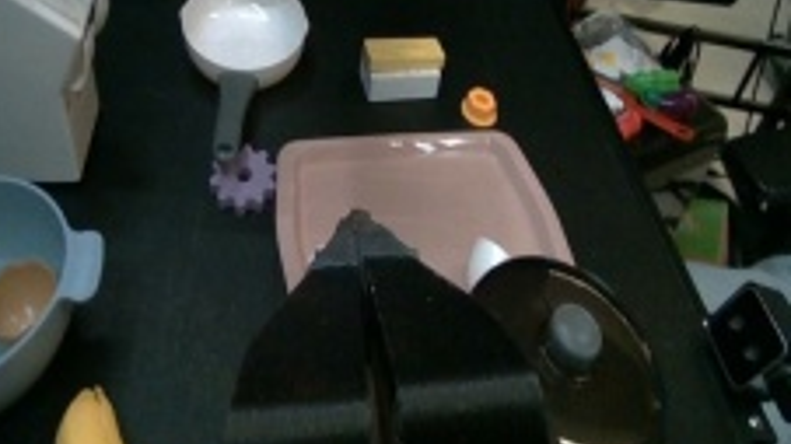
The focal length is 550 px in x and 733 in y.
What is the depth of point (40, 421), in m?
0.319
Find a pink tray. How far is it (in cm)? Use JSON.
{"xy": [439, 194], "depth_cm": 45.7}
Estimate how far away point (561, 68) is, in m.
0.588
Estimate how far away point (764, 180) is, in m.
0.662
